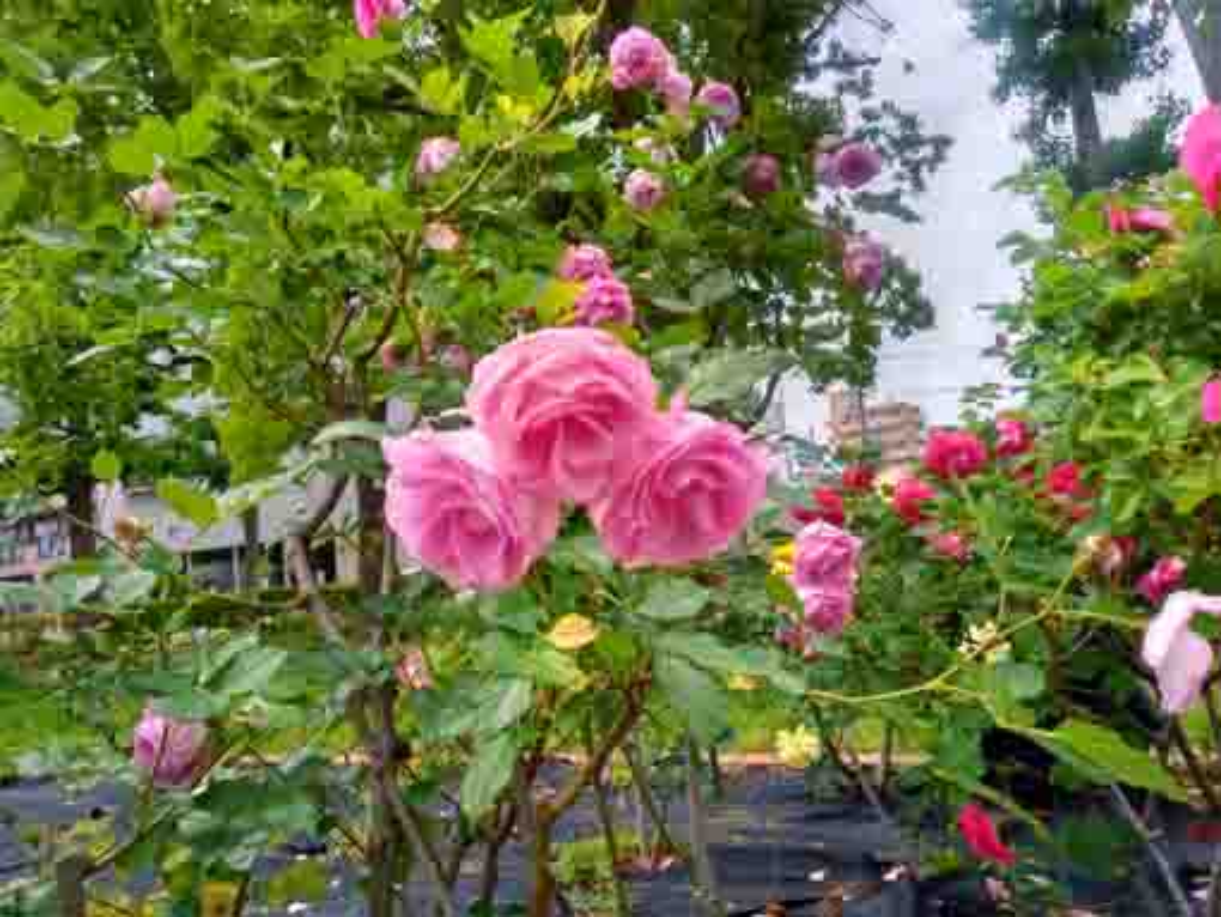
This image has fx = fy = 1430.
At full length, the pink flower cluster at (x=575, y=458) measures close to 6.9 in.
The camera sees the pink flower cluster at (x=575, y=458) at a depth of 25.9 in.
